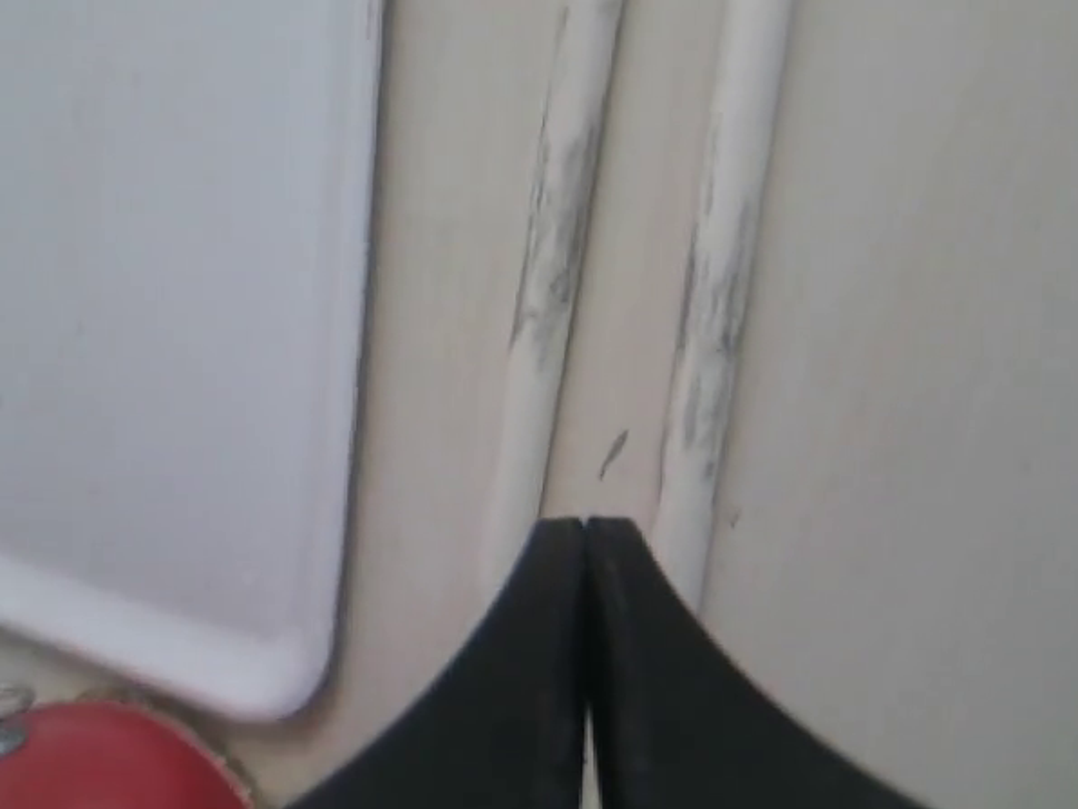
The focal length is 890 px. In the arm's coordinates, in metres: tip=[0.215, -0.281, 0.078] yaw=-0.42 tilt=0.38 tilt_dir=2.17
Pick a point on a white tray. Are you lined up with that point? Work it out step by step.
White tray: pixel (190, 96)
Where the gripper would land: (709, 423)
Gap right in the picture ≈ -0.143 m
Gap up in the picture ≈ 0.078 m
Picture right, in the arm's axes = (cos(yaw), sin(yaw)) = (cos(-0.42), sin(-0.42)) = (0.913, -0.408)
Picture up, in the arm's axes = (-sin(yaw), cos(yaw)) = (0.408, 0.913)
Move = gap right · picture right + gap up · picture up = -0.143 · (0.913, -0.408) + 0.078 · (0.408, 0.913) = (-0.099, 0.130) m
Target = tip + move = (0.215, -0.281) + (-0.099, 0.130) = (0.116, -0.151) m
Distance to move = √((-0.099)² + 0.130²) = 0.163 m
Lined up (within 0.02 m)? 0.163 ≥ 0.02, so no
